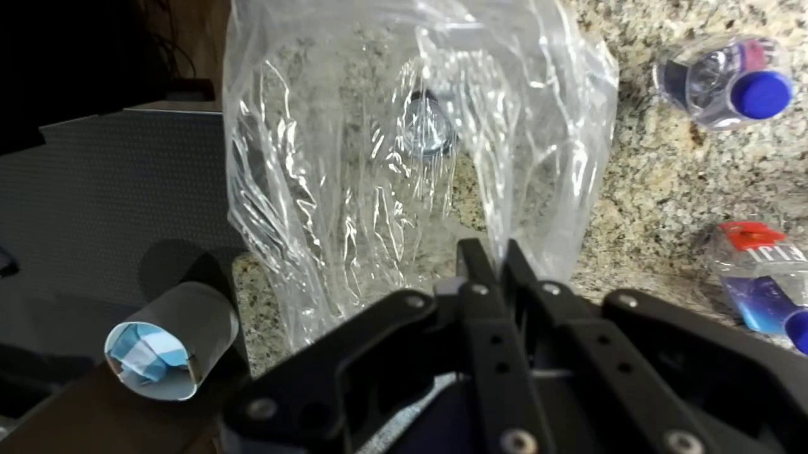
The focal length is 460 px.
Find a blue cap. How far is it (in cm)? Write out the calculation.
Pixel: (761, 89)
Edge pixels: (760, 71), (760, 118)
Size in the image = 118 - 71 = 47 px
Physical size ~ 3.0 cm
Depth = focal length * physical size / size in the image = 460 * 3.0 / 47 = 29.4 cm
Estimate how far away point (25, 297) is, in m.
2.170
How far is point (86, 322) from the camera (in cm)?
212.3
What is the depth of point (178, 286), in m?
1.842
